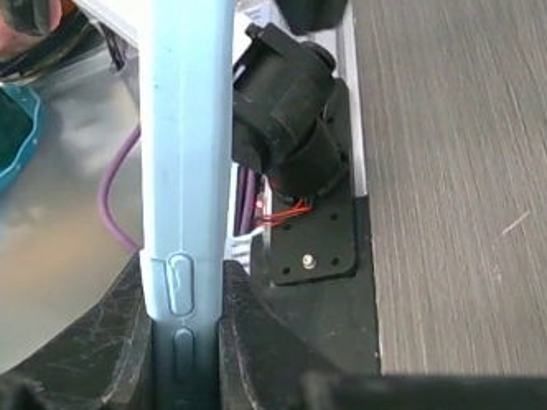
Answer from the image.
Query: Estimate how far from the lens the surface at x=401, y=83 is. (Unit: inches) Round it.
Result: around 22 inches
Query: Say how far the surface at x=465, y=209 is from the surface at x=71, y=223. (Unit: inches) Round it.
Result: around 16 inches
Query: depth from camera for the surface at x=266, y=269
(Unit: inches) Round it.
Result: around 21 inches
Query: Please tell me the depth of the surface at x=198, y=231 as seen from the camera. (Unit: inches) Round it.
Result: around 4 inches
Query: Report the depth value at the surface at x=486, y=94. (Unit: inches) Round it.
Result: around 21 inches
